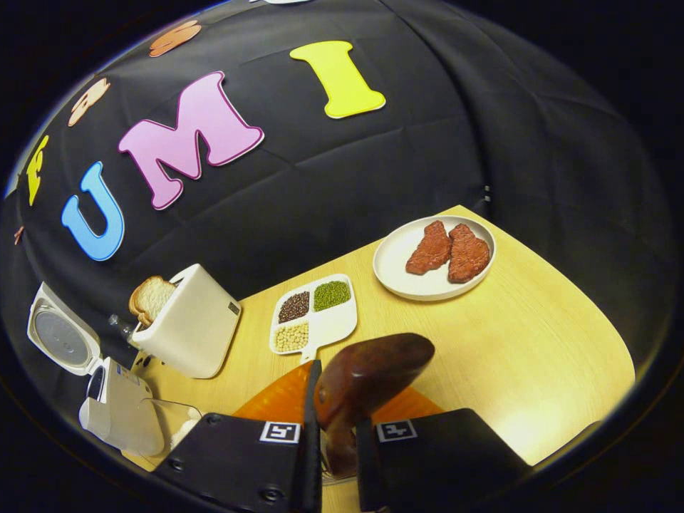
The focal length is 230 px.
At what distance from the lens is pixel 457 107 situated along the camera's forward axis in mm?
473

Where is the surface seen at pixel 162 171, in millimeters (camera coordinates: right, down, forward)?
(-461, -255, 413)

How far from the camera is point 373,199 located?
0.570m

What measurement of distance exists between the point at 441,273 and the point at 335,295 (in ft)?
0.587

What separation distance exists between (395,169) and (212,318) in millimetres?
582

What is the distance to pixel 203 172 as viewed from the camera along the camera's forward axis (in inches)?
17.61

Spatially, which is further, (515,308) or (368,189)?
(368,189)

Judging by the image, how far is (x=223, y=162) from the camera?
449 mm

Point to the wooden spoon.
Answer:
(369, 377)

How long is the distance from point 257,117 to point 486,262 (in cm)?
56.7

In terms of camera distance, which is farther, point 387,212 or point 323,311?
point 387,212

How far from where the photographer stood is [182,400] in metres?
0.297

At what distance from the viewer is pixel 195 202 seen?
18.83 inches

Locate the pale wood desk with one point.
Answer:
[540,342]

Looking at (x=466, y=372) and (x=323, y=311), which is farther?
(x=323, y=311)

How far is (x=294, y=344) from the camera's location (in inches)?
12.85

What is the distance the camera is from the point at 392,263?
39.1cm

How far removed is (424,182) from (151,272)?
873 mm

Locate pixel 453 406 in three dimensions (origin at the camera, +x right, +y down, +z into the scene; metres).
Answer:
(0.114, 0.169, 0.161)
